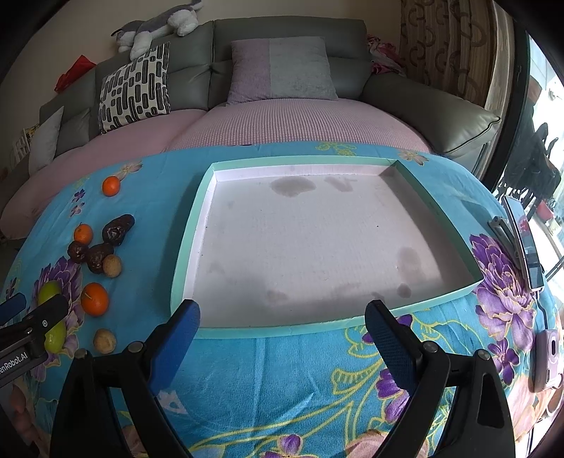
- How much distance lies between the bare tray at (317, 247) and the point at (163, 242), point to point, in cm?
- 17.0 cm.
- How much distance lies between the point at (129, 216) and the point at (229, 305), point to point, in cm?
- 19.2 cm.
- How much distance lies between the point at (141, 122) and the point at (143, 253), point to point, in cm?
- 72.5 cm.
